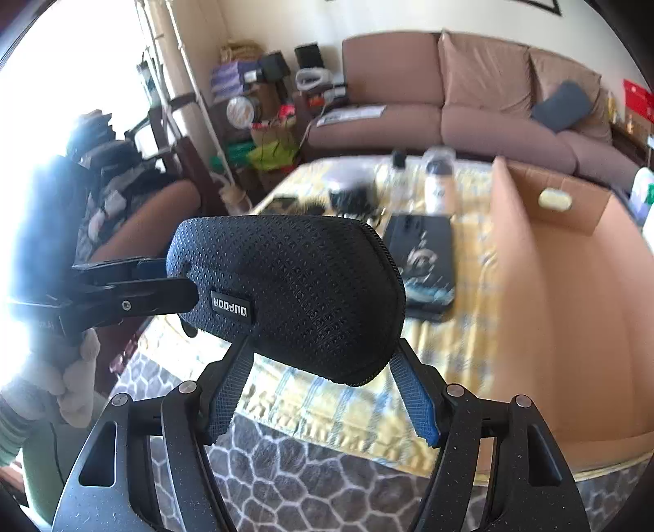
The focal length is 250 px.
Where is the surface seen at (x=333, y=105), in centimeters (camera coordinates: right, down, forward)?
(7.1, -95.3, 121.6)

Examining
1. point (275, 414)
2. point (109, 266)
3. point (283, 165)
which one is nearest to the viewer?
point (109, 266)

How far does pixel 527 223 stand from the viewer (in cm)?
16.2

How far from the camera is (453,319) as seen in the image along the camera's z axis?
0.709ft

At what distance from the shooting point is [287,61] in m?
1.351

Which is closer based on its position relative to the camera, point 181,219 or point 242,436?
point 242,436

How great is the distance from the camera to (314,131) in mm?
1011

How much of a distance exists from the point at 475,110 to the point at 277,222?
1313mm

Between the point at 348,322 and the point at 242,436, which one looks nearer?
the point at 348,322

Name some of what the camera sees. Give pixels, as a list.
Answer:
- open cardboard box (572,326)

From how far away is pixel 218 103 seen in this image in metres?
1.400

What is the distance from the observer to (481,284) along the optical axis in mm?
235

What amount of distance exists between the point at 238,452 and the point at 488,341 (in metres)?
0.245

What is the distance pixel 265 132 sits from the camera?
1.213m

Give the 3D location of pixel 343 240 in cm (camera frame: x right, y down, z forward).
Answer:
(0.9, -1.2, 9.5)

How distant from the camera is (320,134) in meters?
1.003

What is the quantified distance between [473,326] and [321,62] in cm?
180.4

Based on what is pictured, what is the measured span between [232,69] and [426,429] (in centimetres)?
199.7
